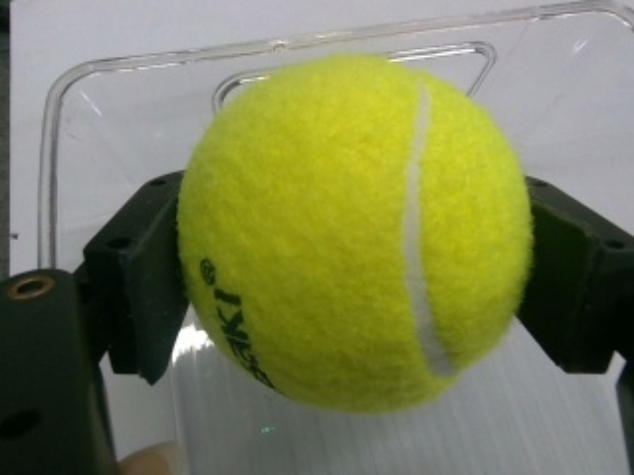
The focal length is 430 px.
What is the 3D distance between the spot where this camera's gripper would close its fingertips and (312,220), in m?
0.06

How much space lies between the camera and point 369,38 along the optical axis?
13.1cm

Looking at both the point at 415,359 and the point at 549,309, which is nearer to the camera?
the point at 415,359

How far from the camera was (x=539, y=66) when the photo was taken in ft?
0.68

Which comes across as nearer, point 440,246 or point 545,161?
point 440,246

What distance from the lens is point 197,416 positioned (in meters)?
0.14

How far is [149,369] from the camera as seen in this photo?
78 millimetres

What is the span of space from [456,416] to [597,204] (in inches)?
4.35

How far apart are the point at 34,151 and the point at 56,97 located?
0.10m

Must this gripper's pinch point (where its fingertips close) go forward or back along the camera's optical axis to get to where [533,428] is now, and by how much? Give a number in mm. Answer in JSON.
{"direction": "forward", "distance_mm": 37}

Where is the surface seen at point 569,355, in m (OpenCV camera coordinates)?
(0.047, 0.022, 0.080)

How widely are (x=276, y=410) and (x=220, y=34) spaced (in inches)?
6.88

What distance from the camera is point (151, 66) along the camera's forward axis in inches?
4.29

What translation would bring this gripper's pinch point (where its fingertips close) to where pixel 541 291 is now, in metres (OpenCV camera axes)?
(0.041, 0.016, -0.021)

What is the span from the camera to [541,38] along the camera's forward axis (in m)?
0.15

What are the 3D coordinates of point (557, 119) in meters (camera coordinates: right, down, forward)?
(0.111, -0.055, 0.198)

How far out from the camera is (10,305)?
0.221ft

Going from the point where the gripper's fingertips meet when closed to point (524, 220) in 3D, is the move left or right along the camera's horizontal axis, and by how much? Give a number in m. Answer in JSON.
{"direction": "right", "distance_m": 0.027}

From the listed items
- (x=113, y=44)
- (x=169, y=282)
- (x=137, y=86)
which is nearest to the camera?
(x=169, y=282)

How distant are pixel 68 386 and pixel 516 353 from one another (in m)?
0.15

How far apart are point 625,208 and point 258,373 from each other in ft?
0.61

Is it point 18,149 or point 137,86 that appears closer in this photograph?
point 137,86

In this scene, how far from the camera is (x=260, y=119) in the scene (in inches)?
2.24

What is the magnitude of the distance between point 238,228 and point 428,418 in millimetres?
119

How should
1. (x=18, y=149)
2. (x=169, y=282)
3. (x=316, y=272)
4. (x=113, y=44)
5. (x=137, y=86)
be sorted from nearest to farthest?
1. (x=316, y=272)
2. (x=169, y=282)
3. (x=137, y=86)
4. (x=18, y=149)
5. (x=113, y=44)

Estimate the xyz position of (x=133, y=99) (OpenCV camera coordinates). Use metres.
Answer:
(-0.052, -0.039, 0.121)

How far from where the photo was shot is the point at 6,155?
0.88 meters
